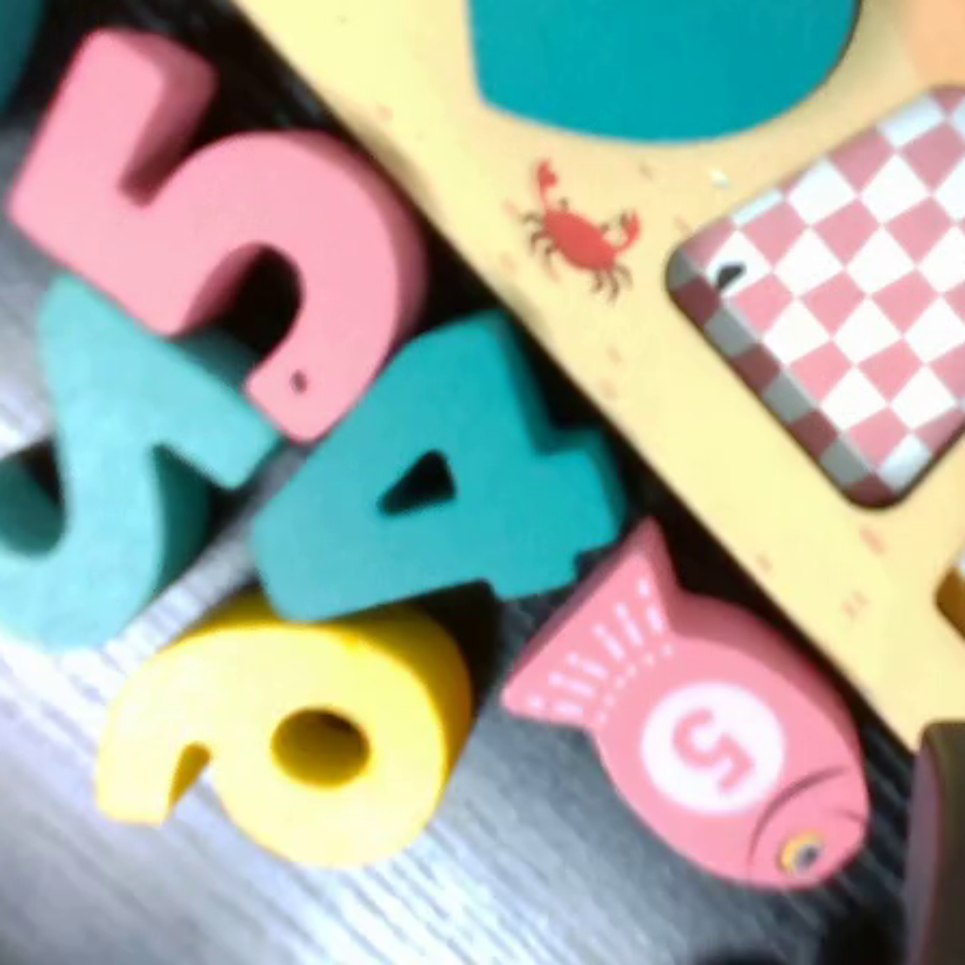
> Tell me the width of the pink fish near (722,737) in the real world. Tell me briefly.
The width of the pink fish near (722,737) is 2.5 cm.
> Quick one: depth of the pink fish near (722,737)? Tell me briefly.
The pink fish near (722,737) is at a depth of 14.2 cm.
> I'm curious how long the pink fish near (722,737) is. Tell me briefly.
The maximum extent of the pink fish near (722,737) is roughly 4.3 cm.
